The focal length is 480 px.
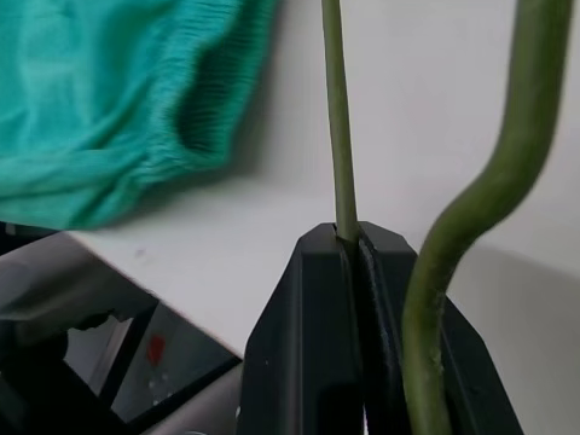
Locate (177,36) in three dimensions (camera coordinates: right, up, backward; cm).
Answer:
(-3.9, 6.3, -16.3)

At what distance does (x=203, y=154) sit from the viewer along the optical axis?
17.1 centimetres

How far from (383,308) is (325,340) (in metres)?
0.011

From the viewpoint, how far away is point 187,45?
160mm

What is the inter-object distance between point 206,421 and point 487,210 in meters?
0.322

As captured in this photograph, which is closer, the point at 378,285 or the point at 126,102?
the point at 378,285

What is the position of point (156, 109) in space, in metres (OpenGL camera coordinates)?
(-0.046, 0.038, -0.164)

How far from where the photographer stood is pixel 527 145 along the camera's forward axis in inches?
1.91

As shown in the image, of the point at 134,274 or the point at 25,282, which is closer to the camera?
the point at 134,274

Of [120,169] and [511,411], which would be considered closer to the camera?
[511,411]

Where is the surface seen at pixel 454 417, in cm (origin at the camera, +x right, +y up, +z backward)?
(2.0, -2.4, -5.9)

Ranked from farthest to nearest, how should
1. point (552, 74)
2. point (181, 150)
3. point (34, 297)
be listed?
point (34, 297), point (181, 150), point (552, 74)

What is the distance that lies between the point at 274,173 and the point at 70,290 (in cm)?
32.4

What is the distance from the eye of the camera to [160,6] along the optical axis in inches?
6.60

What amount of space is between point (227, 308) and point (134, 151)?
6.7 cm

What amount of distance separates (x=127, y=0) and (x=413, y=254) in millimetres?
149

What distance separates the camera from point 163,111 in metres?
0.163

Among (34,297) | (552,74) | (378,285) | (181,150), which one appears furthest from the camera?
(34,297)

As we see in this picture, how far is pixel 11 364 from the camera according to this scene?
0.360 meters

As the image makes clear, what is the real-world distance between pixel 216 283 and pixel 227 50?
3.38 inches

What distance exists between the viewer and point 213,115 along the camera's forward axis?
17.1 centimetres

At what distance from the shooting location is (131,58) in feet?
0.570

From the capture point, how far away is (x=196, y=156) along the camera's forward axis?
16.7cm
